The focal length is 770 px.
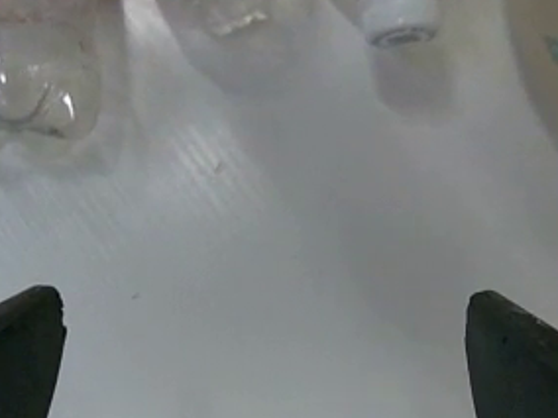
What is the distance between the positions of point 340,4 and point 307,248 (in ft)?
0.332

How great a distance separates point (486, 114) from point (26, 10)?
0.595 ft

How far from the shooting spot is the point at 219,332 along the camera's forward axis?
30.7 cm

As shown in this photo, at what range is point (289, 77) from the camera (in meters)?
0.317

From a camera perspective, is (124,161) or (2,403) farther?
(124,161)

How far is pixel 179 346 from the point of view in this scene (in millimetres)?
307

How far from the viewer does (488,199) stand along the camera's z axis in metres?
0.311

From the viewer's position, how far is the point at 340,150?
1.029 feet

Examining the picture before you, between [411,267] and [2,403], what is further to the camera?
[411,267]

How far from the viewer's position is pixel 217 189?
0.313m

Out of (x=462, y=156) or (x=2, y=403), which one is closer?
(x=2, y=403)

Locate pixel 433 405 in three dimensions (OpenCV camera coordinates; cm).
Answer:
(6.1, 7.8, 30.4)

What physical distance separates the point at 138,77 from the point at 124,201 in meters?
0.051

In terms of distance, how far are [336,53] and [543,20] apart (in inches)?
3.34

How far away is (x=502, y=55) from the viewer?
0.317 m

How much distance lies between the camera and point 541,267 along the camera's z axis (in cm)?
30.9

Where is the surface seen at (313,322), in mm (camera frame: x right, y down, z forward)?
(14, 45, 307)

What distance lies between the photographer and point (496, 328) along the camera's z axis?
0.125 meters

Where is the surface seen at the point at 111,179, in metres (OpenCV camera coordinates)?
(-0.068, -0.012, 0.314)

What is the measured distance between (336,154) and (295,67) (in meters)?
0.040

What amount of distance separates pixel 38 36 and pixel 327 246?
134mm
